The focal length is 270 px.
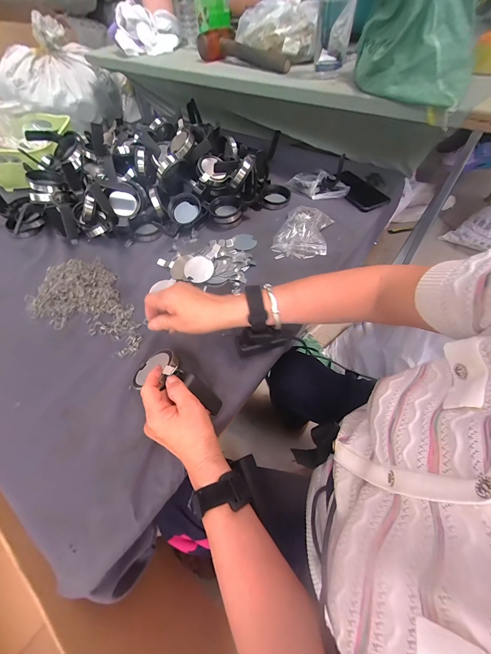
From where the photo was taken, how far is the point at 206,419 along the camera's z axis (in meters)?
0.314

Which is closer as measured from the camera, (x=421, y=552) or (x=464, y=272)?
(x=421, y=552)

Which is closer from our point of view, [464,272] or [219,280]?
[464,272]

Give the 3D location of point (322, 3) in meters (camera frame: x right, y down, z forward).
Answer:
(0.150, -0.626, 0.515)

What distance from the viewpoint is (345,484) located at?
0.280 m

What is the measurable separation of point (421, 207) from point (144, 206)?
137.2 centimetres

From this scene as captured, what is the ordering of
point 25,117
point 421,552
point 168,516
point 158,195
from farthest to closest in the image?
1. point 25,117
2. point 158,195
3. point 168,516
4. point 421,552

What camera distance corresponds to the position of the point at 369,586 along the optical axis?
194 millimetres

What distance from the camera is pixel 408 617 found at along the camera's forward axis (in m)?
0.164

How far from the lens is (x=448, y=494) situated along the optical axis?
17.1 centimetres

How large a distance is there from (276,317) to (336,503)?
21.6cm

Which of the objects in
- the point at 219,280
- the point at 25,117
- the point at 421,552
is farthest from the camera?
the point at 25,117

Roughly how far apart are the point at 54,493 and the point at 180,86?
1.027m

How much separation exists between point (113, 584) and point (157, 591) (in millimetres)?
183

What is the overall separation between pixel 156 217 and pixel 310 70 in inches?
19.24

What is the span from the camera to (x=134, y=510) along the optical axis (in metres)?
0.314

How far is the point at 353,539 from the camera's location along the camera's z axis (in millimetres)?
223

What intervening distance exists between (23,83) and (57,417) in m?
1.083

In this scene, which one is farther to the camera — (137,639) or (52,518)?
(137,639)

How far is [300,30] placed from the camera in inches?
23.54

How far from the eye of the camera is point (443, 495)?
0.173 m

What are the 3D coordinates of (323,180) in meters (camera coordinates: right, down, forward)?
(0.187, -0.353, 0.641)

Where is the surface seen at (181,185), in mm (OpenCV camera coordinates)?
(-144, -318, 600)
